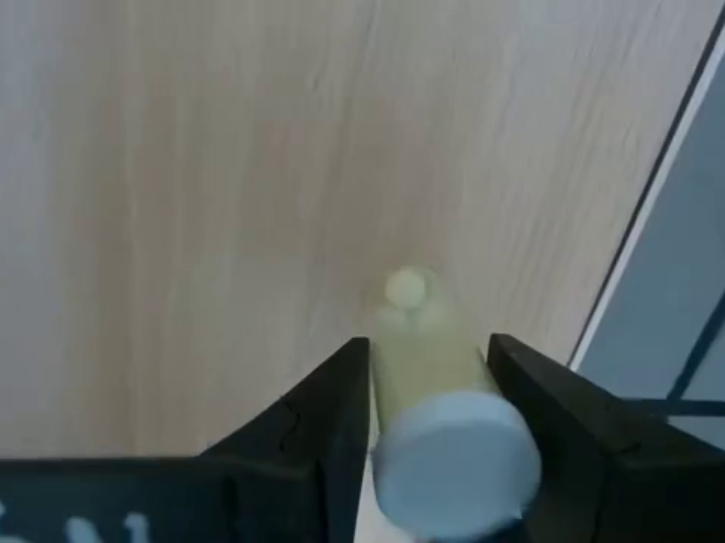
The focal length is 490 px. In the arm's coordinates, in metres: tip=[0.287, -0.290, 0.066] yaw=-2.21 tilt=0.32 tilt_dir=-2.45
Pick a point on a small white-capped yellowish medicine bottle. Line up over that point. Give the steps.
Small white-capped yellowish medicine bottle: pixel (455, 454)
Spot straight below the gripper: (390, 301)
Offset right in the picture ≈ -0.010 m (as if seen from straight overhead; perspective puts the point's pixel right of the landing spot)
Offset up in the picture ≈ 0.007 m (as if seen from straight overhead; perspective puts the point's pixel below the landing spot)
Picture right, in the arm's axes = (cos(yaw), sin(yaw)) = (cos(-2.21), sin(-2.21)) = (-0.597, -0.803)
Picture up, in the arm's axes = (-sin(yaw), cos(yaw)) = (0.803, -0.597)
Move = offset right · picture right + offset up · picture up = -0.010 · (-0.597, -0.803) + 0.007 · (0.803, -0.597) = (0.012, 0.004) m
Goal = tip + move = (0.287, -0.290) + (0.012, 0.004) = (0.299, -0.286) m
Distance to move = √(0.012² + 0.004²) = 0.013 m
Already lined up (within 0.02 m)? 0.013 < 0.02, so yes
